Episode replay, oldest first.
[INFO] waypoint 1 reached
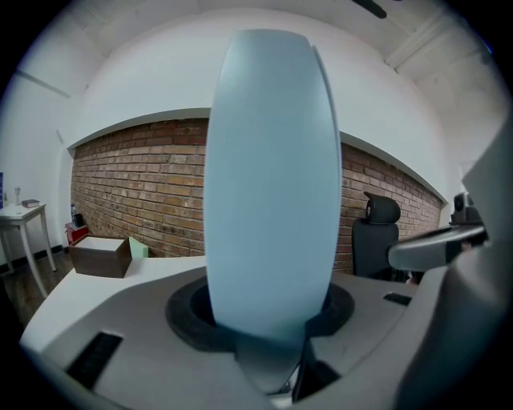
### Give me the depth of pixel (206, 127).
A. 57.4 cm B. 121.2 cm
A

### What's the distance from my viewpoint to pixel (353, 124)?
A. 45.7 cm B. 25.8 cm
A

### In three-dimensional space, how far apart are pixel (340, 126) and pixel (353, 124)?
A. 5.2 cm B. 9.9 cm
B

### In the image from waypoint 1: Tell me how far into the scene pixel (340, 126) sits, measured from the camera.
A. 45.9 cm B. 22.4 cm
A

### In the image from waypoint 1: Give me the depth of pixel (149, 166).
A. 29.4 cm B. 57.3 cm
B

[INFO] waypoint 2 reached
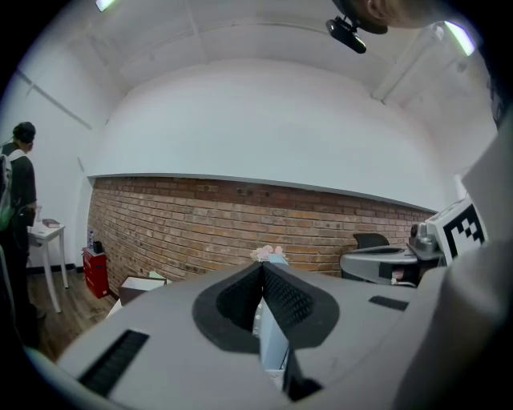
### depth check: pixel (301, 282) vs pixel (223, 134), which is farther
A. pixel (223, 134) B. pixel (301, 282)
A

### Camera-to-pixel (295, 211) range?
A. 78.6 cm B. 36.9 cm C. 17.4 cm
A

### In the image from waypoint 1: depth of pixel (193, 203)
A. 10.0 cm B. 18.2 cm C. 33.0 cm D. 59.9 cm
D

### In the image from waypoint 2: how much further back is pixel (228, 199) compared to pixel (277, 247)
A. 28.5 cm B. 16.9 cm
B

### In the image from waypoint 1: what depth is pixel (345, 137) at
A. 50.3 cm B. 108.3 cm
A

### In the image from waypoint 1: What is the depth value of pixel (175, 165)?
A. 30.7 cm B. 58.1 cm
B

